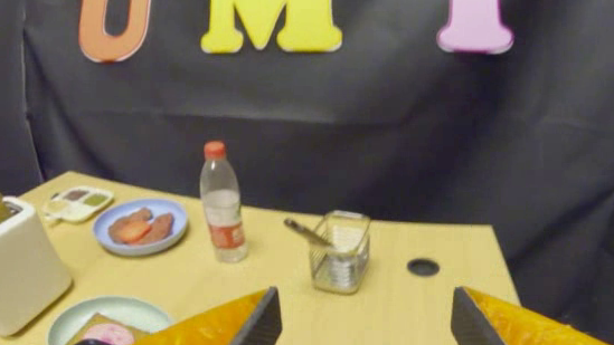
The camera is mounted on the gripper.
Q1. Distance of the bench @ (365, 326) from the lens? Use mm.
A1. The depth is 446 mm.

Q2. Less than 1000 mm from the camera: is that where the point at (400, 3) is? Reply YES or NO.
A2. YES

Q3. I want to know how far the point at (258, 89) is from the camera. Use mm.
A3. 829 mm, roughly.

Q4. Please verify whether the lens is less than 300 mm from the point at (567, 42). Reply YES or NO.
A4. NO

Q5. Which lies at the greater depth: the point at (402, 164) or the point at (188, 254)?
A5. The point at (402, 164).

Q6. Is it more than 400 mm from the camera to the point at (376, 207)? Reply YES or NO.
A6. YES

